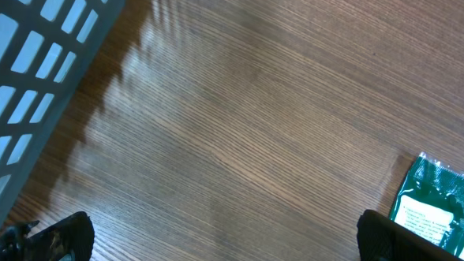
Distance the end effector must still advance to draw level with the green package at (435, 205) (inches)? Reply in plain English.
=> The axial distance from the jaws to the green package at (435, 205) is 4.9 inches.
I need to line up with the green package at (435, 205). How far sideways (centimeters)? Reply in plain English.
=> The lateral move that lines the hand up with the green package at (435, 205) is 20.8 centimeters right.
